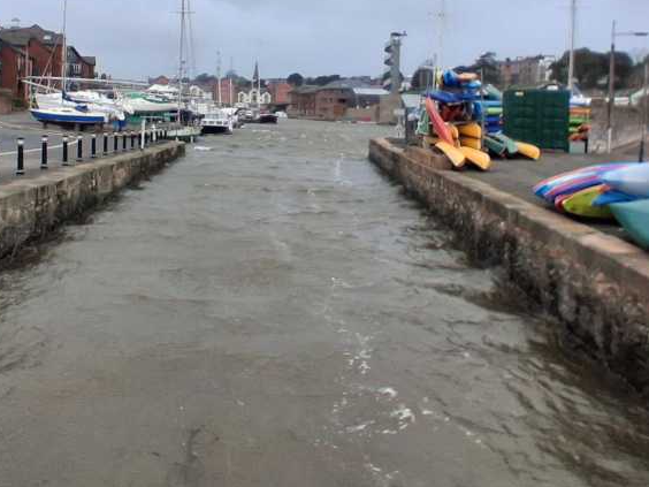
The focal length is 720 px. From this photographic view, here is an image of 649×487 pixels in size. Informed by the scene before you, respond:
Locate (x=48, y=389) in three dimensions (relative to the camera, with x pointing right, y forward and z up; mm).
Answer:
(-2119, 5535, -1097)

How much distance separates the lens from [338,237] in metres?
12.7

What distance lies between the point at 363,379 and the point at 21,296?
4192 mm

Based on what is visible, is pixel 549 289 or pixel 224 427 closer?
pixel 224 427

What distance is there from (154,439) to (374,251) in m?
7.11

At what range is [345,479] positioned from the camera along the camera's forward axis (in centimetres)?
460

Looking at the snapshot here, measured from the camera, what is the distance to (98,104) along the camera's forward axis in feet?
152

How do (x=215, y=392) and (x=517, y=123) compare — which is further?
(x=517, y=123)

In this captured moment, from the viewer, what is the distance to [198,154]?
34.0 m

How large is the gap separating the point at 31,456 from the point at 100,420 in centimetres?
60

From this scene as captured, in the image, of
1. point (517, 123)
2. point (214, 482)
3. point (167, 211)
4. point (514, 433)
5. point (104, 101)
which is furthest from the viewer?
point (104, 101)

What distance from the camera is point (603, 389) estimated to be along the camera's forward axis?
6195 millimetres

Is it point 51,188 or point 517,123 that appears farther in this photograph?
point 517,123

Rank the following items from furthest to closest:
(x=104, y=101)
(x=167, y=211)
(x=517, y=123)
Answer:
(x=104, y=101)
(x=517, y=123)
(x=167, y=211)

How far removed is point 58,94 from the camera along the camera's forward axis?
44535mm

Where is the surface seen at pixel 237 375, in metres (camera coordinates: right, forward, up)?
(-0.73, 6.05, -1.06)

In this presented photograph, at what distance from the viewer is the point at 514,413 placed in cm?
571

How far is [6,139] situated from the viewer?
1059 inches

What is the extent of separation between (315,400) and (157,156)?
20.7 m

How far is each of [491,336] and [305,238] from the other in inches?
209

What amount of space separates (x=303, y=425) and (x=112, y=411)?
53.8 inches

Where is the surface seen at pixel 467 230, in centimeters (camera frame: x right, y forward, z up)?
(239, 1247, 27)

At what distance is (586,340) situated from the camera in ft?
23.3
